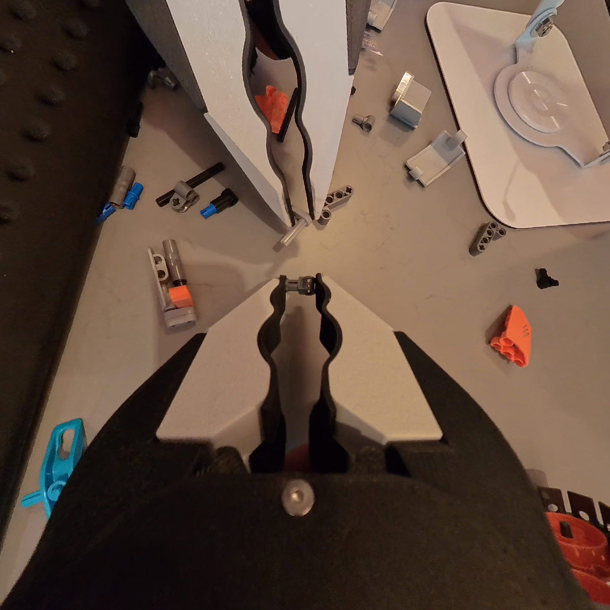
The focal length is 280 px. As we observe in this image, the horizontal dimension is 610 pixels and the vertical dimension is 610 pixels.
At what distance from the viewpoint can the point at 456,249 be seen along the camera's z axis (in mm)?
206

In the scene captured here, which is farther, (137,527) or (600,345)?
(600,345)

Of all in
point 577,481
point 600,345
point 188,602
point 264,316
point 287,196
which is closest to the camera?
point 188,602

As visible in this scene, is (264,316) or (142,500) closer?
(142,500)

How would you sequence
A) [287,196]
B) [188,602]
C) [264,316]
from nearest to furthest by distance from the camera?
[188,602]
[264,316]
[287,196]

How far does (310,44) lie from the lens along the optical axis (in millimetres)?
108

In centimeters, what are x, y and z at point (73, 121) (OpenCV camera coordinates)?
(-11.9, -9.4, 14.1)

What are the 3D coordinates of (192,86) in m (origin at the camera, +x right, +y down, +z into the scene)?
(-0.045, -0.087, 0.111)

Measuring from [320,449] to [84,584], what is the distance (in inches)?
5.03

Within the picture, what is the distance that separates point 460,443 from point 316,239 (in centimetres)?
14.3

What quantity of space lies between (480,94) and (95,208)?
1.018 ft

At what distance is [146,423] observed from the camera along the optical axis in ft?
0.212

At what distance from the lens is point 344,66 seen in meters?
0.113

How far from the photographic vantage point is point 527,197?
23.0 centimetres

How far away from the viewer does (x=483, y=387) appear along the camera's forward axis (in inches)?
7.34

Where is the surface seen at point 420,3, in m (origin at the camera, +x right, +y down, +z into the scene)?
(0.105, -0.275, 0.256)

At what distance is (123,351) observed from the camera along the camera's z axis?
142 mm

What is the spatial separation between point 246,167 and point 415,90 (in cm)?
18.2

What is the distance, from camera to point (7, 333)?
116 mm

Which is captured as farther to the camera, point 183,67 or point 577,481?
point 577,481

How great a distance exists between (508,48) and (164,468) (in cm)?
41.1

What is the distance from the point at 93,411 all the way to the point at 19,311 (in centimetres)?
5.5

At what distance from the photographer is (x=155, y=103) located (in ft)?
0.577
